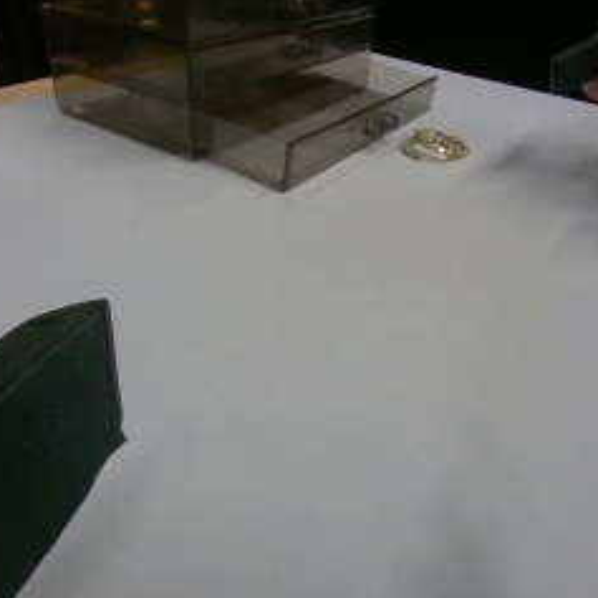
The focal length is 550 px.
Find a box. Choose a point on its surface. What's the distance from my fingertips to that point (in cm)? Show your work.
Where the fingertips would meet: at (382, 336), depth: about 11.4 cm
Box: at (218, 74), depth: about 34.6 cm
Forward = object depth - fingertip depth = 34.6 - 11.4 = 23.2 cm
Right of the fingertips: about -8.4 cm
Down from the fingertips: about -15.1 cm
Distance = sqrt(forward^2 + right^2 + down^2) = sqrt(23.2^2 + (-8.4)^2 + (-15.1)^2) = 28.9 cm
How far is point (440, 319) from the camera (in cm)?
24.7
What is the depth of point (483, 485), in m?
0.178
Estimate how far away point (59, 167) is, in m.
0.335
